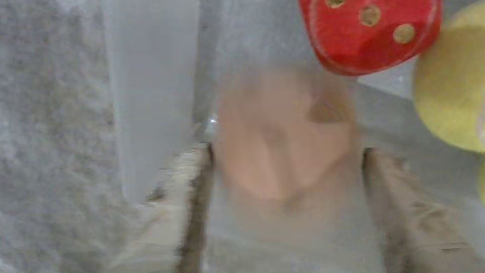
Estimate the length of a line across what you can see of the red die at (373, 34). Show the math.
True span ~ 4.8 cm
Edges: (308, 34), (437, 34)
Apparent span = 437 - 308 = 129 px
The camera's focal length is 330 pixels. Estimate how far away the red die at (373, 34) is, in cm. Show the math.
Depth = focal length * true span / apparent span = 330 * 4.8 / 129 = 12.3 cm
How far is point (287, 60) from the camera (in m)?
0.188
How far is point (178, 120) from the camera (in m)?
0.232
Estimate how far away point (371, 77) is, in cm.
18.2
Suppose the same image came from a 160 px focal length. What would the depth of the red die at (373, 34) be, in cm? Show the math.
Depth = focal length * true span / apparent span = 160 * 4.8 / 129 = 6.0 cm
